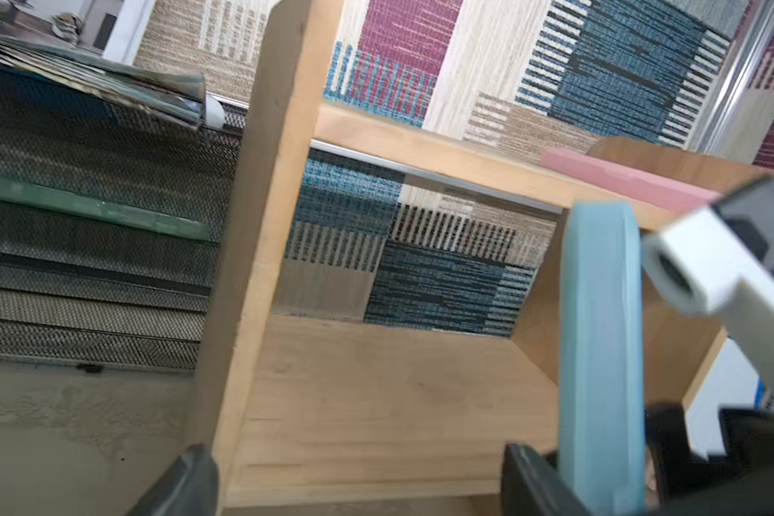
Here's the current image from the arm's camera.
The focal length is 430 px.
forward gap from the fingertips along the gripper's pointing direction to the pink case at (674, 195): 22.0 centimeters
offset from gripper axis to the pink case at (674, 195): right by 22.3 centimeters and down by 3.4 centimeters
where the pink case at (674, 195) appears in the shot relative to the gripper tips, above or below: above
